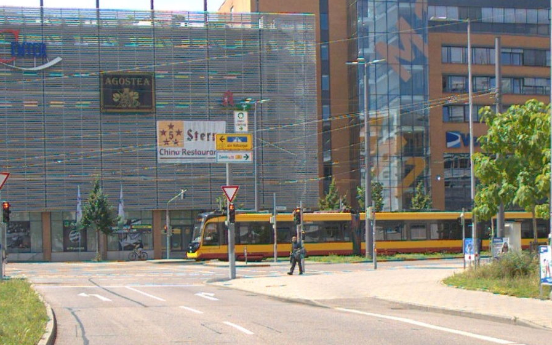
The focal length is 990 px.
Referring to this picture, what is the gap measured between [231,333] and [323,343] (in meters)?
2.56

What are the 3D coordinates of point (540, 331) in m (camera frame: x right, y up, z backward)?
(4.78, -2.75, -17.87)

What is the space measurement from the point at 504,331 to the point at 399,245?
58.9 meters

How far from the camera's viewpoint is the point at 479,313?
21.3 meters

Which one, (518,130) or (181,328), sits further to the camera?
(518,130)

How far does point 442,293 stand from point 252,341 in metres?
12.1

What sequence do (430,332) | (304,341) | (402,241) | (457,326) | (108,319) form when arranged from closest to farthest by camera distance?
(304,341) < (430,332) < (457,326) < (108,319) < (402,241)

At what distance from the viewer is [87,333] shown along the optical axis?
17991 millimetres

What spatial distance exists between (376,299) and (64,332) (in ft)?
37.9

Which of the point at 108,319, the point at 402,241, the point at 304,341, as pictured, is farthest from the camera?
the point at 402,241

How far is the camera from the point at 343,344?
15.7 metres

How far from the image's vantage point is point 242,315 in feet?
74.3

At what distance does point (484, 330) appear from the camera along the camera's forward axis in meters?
18.2

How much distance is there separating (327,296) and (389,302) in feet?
9.01

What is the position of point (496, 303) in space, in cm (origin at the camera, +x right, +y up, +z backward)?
(521, -296, -2337)

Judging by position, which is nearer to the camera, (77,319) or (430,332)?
(430,332)

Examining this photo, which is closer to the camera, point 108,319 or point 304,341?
point 304,341

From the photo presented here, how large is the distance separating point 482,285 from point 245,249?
42.2 m

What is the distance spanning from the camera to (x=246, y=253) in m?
60.1

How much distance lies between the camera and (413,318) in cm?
2114

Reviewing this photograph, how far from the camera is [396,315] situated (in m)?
22.3

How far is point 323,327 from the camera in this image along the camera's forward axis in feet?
62.4

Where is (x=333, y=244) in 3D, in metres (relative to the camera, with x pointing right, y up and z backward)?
(4.34, -5.12, -74.09)
